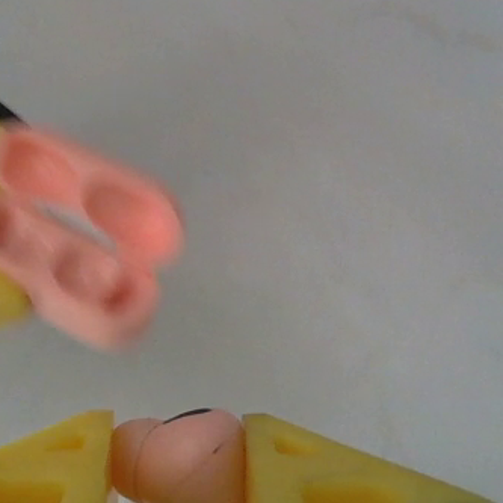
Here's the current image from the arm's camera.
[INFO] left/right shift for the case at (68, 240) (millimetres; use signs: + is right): -30
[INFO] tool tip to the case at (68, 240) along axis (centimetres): 7.3
